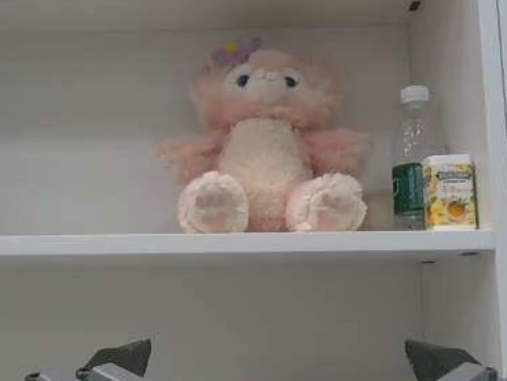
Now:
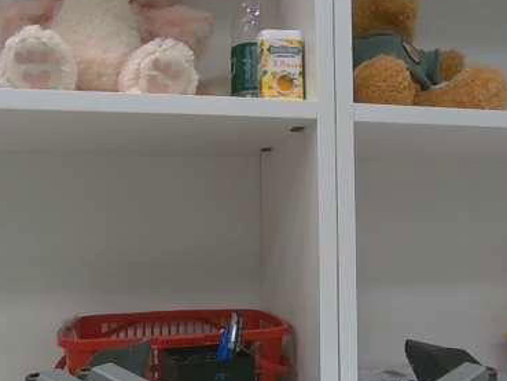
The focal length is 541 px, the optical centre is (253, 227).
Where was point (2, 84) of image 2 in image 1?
[184, 227]
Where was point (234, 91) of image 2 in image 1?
[397, 211]
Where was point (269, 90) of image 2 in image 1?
[440, 216]
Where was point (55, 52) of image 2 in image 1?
[232, 196]
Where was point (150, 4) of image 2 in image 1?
[310, 128]
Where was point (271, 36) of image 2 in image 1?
[439, 162]
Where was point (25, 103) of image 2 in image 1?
[206, 247]
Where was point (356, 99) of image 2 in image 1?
out of view
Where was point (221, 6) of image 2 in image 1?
[376, 117]
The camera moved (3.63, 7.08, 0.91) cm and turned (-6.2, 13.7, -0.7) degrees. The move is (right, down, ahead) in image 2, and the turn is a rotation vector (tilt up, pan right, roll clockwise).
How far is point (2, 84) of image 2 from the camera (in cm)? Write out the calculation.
Same point in image 1: (184, 227)
Lens distortion: small
With the camera's turn undone = (184, 227) rotated by (6.2, -13.7, 0.7) degrees = (45, 164)
Shift in y = 164 - 84 = 80 px
Pixels from centre = 164 - 227 = -63 px
Depth = (focal length * move down - pixels from centre * move ahead) / shift = (541 * 7.08 - (-63) * 0.91) / 80 = (3830.28 - (-57.33)) / 80 = 3887.61 / 80 = 48.6 cm
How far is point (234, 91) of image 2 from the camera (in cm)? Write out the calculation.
Same point in image 1: (397, 211)
Lens distortion: small
With the camera's turn undone = (397, 211) rotated by (6.2, -13.7, 0.7) degrees = (265, 154)
Shift in y = 154 - 91 = 63 px
Pixels from centre = 154 - 227 = -73 px
Depth = (focal length * move down - pixels from centre * move ahead) / shift = (541 * 7.08 - (-73) * 0.91) / 63 = (3830.28 - (-66.43)) / 63 = 3896.71 / 63 = 61.9 cm
